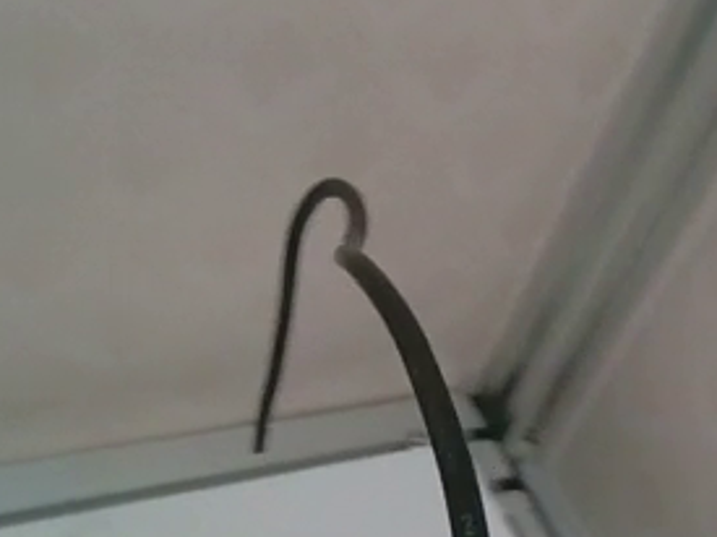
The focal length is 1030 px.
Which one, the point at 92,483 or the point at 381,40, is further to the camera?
the point at 92,483

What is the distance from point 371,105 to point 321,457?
0.15m

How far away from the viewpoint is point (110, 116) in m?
0.31

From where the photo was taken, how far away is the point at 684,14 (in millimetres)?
357

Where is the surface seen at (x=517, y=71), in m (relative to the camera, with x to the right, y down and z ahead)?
(0.054, -0.066, 0.356)

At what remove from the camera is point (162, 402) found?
40.5cm

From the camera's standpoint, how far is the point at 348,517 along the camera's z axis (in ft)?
1.28

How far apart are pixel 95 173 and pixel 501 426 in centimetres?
23.2

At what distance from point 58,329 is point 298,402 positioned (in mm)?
114

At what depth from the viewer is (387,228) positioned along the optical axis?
0.39 metres

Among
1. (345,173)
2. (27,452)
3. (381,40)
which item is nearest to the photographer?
(381,40)

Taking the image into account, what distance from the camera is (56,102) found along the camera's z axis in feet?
0.97

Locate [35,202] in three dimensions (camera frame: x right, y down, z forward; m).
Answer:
(-0.092, -0.018, 0.316)

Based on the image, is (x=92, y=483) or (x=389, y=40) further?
(x=92, y=483)

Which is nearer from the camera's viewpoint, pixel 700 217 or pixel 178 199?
pixel 178 199

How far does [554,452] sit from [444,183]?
0.507 feet

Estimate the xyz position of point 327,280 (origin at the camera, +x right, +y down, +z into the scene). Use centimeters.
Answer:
(-1.1, 0.5, 39.4)

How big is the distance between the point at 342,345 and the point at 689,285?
0.14 m

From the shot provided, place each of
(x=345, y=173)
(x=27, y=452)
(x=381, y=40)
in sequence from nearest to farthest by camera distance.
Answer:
(x=381, y=40) → (x=345, y=173) → (x=27, y=452)

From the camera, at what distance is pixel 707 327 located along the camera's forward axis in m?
0.40

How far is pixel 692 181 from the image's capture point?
1.265ft

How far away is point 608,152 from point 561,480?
15.2 cm

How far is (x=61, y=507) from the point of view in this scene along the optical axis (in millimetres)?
367
